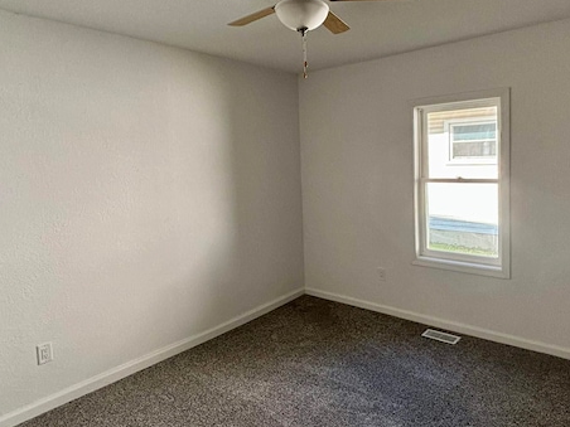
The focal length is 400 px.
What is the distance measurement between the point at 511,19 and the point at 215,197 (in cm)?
268

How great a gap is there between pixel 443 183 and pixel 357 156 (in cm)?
86

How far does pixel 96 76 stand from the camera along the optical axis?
281 cm

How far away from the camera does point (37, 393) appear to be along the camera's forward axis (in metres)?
2.72

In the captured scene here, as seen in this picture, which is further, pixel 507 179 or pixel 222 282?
pixel 222 282

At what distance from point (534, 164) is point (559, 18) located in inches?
39.7

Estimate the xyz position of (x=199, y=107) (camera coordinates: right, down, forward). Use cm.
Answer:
(-70, -90, 339)

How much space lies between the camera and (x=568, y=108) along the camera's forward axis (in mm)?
2482

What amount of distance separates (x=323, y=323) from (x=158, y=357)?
1.39 m

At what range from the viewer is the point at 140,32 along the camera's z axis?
282 centimetres

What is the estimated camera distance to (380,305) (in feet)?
12.6

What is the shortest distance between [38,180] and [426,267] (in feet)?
9.65

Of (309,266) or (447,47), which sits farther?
(309,266)

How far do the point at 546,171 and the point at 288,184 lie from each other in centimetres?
239

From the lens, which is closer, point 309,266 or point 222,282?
point 222,282

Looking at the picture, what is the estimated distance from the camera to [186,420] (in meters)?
2.51

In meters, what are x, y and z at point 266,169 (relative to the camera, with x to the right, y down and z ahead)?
(-0.16, -0.44, 3.95)

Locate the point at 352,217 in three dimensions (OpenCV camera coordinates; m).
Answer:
(0.68, 0.03, 3.91)

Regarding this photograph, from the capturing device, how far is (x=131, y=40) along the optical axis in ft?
9.67

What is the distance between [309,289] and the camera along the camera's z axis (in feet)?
14.6

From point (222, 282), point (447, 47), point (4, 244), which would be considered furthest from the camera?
point (222, 282)

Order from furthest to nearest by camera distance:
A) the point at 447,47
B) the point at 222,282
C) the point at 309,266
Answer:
the point at 309,266 > the point at 222,282 > the point at 447,47

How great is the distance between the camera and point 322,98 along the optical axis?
396 centimetres
